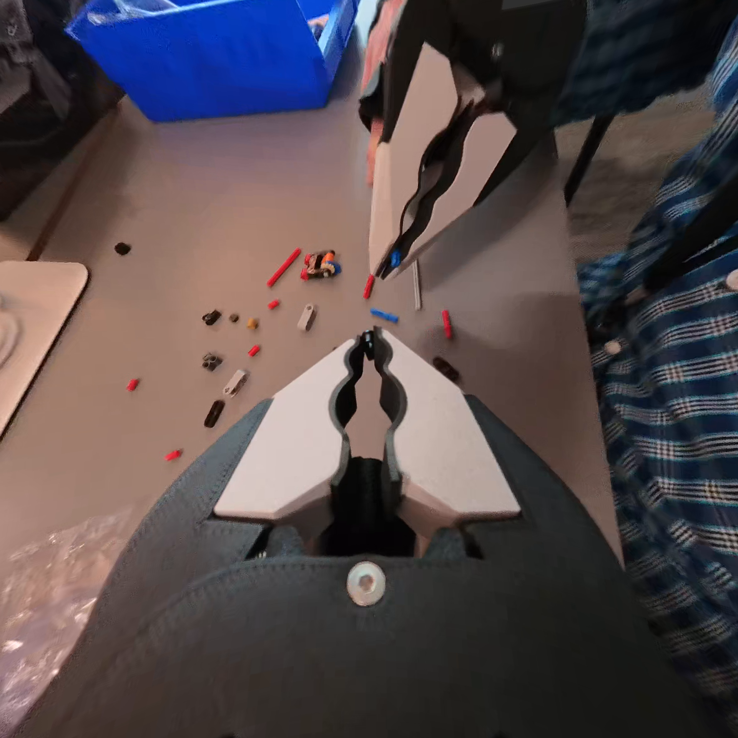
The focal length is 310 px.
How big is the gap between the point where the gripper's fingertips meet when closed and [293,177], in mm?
289

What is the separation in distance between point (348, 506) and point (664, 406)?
20.2 centimetres

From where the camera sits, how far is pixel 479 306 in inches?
9.80

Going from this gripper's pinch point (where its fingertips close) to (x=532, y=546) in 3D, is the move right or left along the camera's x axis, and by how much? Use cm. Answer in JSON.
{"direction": "right", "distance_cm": 3.0}

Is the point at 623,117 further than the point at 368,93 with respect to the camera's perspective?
Yes

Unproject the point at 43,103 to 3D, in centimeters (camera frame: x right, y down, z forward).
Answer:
(-43.4, -35.3, 41.3)

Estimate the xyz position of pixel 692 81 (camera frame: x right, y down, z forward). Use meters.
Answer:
(0.233, -0.207, 0.223)

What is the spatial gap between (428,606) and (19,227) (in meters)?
0.634

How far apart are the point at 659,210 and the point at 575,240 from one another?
1.092 meters

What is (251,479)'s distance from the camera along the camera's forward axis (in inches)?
2.76

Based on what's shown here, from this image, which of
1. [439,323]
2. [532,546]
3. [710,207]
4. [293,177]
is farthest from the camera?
[293,177]

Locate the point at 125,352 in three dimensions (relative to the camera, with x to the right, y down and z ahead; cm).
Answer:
(-23.5, -1.6, 29.9)

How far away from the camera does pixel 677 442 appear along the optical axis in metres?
0.168

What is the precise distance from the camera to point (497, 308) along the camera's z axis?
0.804ft

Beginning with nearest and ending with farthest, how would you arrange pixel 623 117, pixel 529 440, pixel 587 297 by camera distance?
1. pixel 529 440
2. pixel 587 297
3. pixel 623 117

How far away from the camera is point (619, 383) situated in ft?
0.692

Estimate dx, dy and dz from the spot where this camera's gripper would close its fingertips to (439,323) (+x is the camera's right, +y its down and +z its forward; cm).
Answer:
(5.7, -2.1, 9.8)

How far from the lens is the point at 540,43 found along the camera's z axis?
5.73 inches

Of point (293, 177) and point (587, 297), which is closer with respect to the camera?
point (587, 297)

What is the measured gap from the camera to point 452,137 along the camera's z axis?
0.561ft

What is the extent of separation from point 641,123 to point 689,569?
1725mm

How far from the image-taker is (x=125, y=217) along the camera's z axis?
1.228 feet

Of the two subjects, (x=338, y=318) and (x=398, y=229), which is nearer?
(x=398, y=229)

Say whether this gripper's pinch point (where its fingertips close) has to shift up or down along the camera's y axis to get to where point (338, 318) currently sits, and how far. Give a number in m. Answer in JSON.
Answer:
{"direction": "up", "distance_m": 0.029}

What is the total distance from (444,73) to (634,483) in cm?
25.3

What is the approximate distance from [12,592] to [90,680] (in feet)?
1.058

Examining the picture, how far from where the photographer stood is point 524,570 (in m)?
0.054
